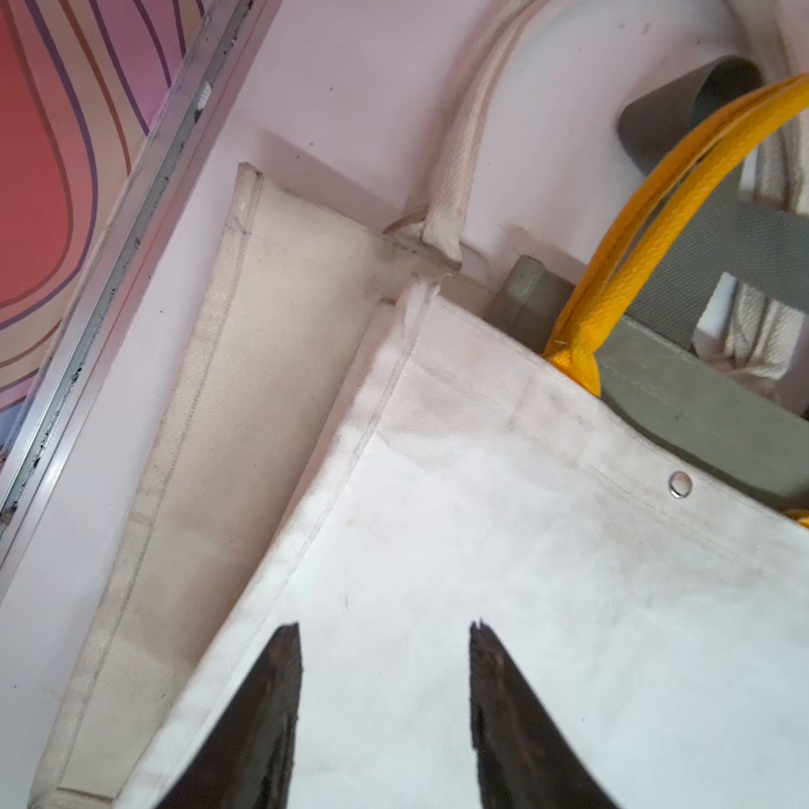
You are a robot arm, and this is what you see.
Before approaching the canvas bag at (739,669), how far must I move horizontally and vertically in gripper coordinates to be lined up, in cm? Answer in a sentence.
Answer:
To center the canvas bag at (739,669) on the tool axis, the gripper moves 15.6 cm to the right and 10.0 cm down.
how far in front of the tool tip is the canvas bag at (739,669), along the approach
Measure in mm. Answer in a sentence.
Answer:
Only counting the approach direction, the canvas bag at (739,669) is forward of the fingertip plane by 63 mm.
